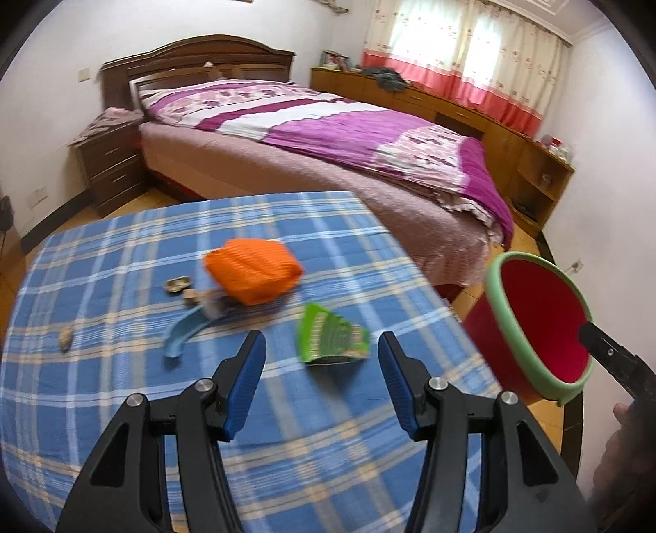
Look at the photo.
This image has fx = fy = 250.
(1) farther from camera: pixel (303, 124) or pixel (405, 84)?
[A] pixel (405, 84)
[B] pixel (303, 124)
Solution: A
(2) farther from camera: pixel (292, 414) or pixel (209, 386)?
[A] pixel (209, 386)
[B] pixel (292, 414)
Solution: B
(3) farther from camera: pixel (283, 126) or pixel (446, 108)?
[A] pixel (283, 126)
[B] pixel (446, 108)
Solution: B
(4) What's the distance from my viewpoint to pixel (303, 162)?
[A] 130 cm
[B] 76 cm
[C] 378 cm
[D] 222 cm
Solution: B
(5) Any idea how far pixel (209, 386) is from pixel (405, 84)?
[A] 601 cm
[B] 330 cm
Solution: B
